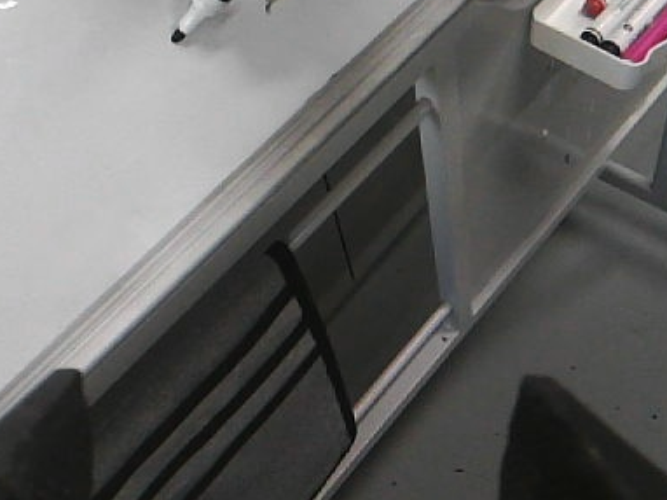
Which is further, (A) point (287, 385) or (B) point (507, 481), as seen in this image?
(A) point (287, 385)

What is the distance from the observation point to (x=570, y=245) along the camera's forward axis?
1307mm

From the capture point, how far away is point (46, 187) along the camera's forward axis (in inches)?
13.03

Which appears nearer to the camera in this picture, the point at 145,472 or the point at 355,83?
the point at 355,83

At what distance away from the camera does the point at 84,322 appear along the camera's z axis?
1.146 ft

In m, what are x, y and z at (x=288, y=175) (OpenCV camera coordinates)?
(-0.020, -0.034, 0.388)

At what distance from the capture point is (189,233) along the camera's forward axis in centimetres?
36.7

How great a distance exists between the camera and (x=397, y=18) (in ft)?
1.343

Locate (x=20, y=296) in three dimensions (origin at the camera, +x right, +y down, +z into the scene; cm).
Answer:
(-12.1, 1.8, 33.2)

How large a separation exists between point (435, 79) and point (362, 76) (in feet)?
0.406

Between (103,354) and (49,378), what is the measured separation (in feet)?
0.833

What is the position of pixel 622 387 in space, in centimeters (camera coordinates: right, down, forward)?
(38.2, 18.0, 118.1)

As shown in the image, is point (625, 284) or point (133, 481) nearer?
point (133, 481)

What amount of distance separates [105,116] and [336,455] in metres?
0.427

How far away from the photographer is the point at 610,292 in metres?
1.256

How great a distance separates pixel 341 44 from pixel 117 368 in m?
0.177

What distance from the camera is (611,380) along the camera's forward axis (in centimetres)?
118.8

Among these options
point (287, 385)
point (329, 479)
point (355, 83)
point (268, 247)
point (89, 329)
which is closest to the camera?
point (89, 329)

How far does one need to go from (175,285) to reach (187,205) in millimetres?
35

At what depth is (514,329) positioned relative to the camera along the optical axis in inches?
49.12

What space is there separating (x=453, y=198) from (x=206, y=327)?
0.233 metres

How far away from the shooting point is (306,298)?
0.523 m

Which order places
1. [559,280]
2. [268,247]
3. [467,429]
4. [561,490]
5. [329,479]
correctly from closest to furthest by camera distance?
[561,490]
[268,247]
[329,479]
[467,429]
[559,280]
